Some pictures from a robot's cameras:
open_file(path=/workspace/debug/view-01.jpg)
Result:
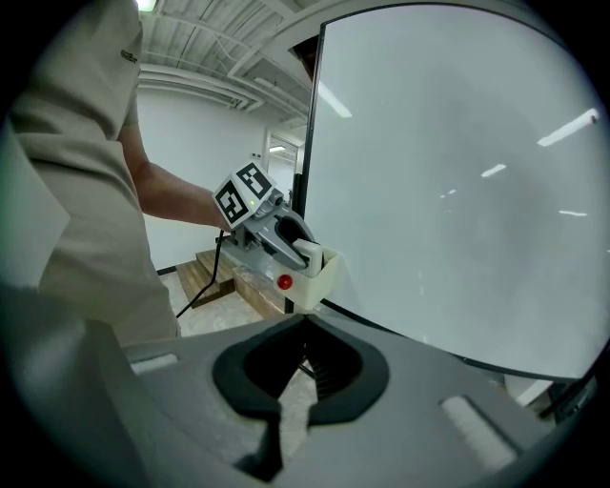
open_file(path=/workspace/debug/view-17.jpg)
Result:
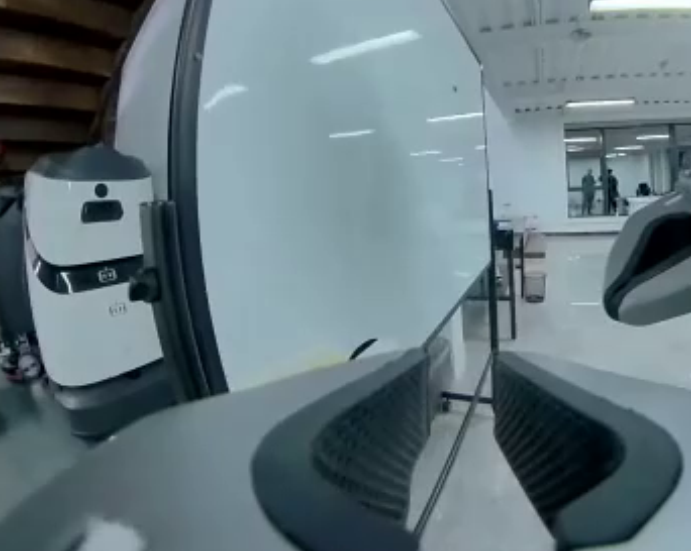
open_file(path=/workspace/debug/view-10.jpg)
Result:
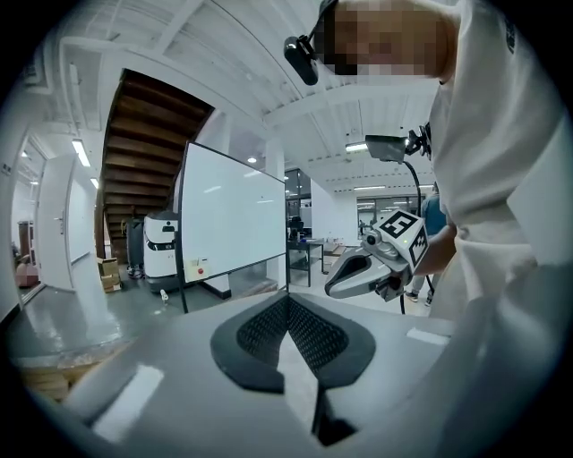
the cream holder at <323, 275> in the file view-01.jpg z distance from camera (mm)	273
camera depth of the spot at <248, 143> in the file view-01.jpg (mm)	2045
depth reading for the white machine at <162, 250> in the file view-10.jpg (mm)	1333
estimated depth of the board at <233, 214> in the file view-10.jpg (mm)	1006
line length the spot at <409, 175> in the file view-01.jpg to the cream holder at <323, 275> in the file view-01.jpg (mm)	244
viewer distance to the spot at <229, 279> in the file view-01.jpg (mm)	1414
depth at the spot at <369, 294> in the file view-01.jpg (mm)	290
